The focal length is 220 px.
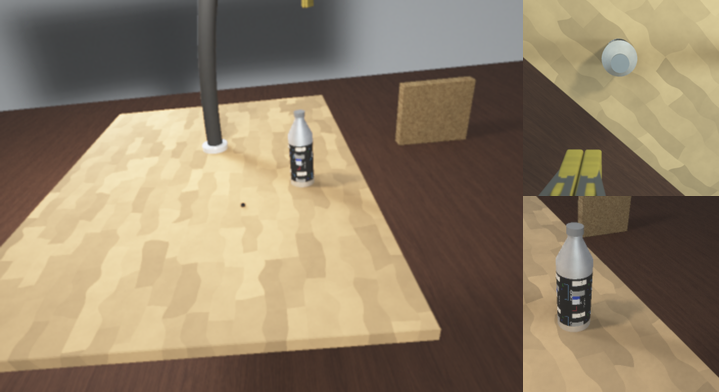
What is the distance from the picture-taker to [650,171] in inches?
66.34

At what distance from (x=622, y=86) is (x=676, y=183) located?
0.348 meters

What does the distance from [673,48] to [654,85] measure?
104mm

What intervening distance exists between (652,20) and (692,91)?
0.691ft

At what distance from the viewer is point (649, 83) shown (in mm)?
581

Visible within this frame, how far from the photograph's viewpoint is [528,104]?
1507mm

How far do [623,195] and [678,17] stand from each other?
1554mm

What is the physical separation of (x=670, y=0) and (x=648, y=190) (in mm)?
1550

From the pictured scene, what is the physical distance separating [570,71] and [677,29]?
0.949 feet

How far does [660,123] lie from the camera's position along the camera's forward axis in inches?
24.23

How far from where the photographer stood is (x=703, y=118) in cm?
61.4

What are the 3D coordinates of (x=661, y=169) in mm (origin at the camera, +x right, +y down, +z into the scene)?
(122, 213, 658)

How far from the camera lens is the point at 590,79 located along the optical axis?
574 millimetres

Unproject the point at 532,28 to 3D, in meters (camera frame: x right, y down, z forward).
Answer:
(-0.219, -0.171, 0.534)

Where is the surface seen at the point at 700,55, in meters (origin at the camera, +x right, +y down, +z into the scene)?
(0.201, -0.107, 0.564)

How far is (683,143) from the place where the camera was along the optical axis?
634 millimetres

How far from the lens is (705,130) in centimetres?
62.5

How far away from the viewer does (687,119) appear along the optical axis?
24.14 inches
